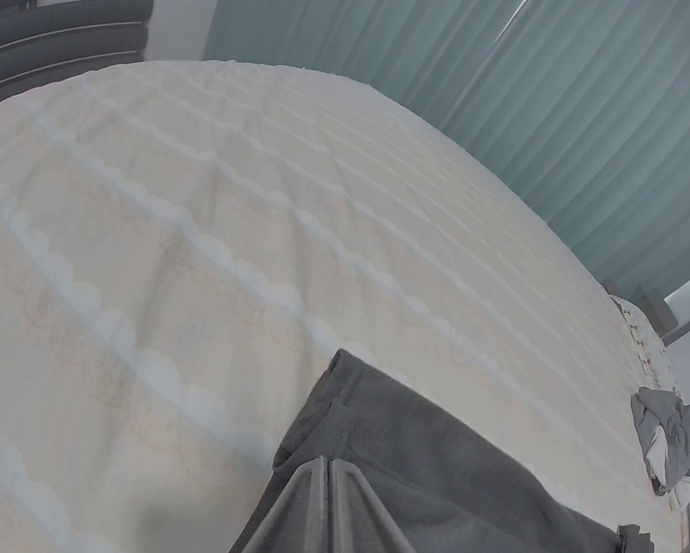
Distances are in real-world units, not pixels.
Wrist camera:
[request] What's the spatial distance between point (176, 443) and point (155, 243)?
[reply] 11.3 cm
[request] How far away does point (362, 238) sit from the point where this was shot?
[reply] 24.1 cm
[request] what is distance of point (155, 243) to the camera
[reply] 14.2 cm
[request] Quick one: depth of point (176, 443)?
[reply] 8.6 cm
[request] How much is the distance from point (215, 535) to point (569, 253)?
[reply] 123.1 cm
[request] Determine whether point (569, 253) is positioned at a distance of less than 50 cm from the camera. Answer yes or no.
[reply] no
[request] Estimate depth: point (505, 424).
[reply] 18.1 cm
